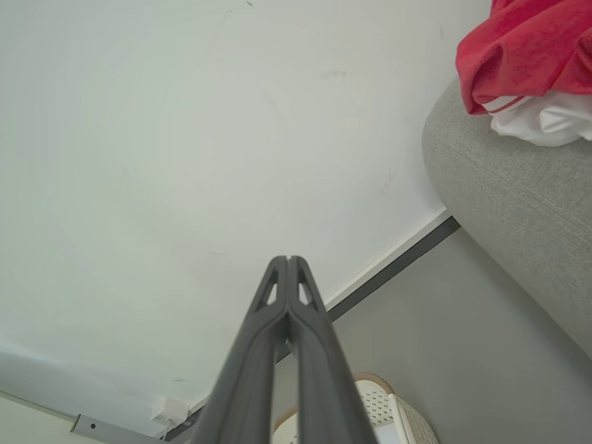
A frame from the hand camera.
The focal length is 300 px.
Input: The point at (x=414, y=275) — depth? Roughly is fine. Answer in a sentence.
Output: The z-distance from the camera to the point at (x=414, y=275) is 0.70 m.
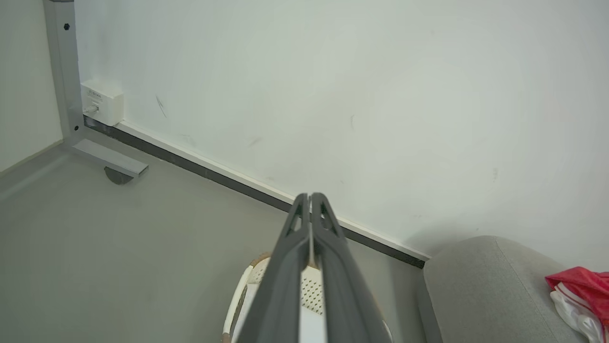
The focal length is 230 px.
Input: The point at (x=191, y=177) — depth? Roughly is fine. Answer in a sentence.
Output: The z-distance from the camera to the point at (x=191, y=177) is 0.71 m.
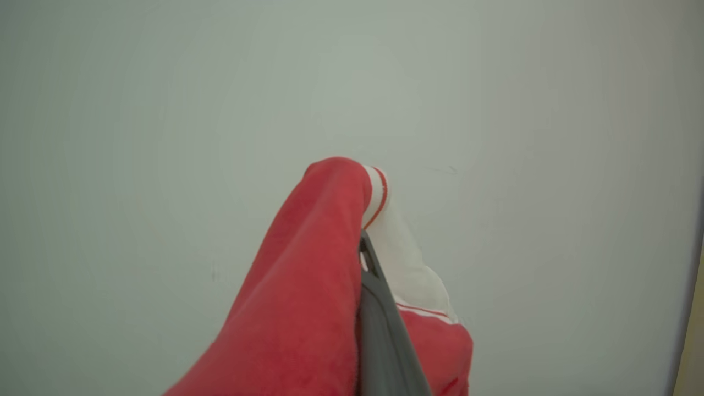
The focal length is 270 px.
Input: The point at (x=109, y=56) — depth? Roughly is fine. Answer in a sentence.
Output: The z-distance from the camera to the point at (x=109, y=56) is 0.40 m.
